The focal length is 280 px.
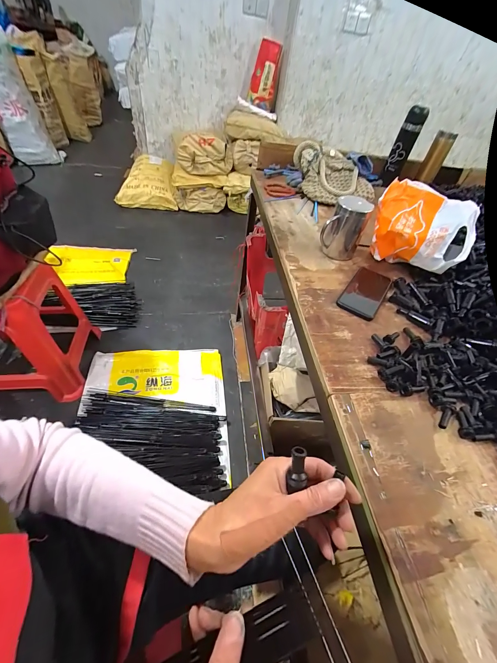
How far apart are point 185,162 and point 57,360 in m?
1.587

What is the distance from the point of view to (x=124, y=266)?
5.259 ft

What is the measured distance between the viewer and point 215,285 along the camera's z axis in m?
1.595

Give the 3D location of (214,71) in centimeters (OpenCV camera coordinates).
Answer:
(-23.1, -177.3, 188.0)

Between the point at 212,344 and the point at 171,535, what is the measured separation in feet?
3.768

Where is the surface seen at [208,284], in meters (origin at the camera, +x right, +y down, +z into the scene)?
(-0.236, -0.272, 1.608)

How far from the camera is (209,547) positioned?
21.7 cm

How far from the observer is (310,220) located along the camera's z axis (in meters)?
0.756

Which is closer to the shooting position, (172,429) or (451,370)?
(451,370)

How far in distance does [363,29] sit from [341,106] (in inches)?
14.99

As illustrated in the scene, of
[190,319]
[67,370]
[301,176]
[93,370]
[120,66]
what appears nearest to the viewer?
[301,176]

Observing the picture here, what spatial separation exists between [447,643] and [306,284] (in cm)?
49.4

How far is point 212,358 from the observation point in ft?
4.168

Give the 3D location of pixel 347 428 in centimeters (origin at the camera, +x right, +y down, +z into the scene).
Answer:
(13.2, 12.9, 36.6)

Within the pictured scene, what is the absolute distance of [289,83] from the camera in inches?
73.18

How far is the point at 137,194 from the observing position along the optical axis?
202.2cm

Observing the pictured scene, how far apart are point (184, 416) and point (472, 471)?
2.987 ft

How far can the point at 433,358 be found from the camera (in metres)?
0.449

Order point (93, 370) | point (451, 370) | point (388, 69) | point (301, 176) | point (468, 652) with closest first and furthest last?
point (468, 652)
point (451, 370)
point (301, 176)
point (93, 370)
point (388, 69)

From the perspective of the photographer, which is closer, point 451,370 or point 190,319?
point 451,370

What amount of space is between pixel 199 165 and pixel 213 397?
163.5cm

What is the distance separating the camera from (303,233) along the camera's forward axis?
0.717 m

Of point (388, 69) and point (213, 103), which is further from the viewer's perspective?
point (213, 103)
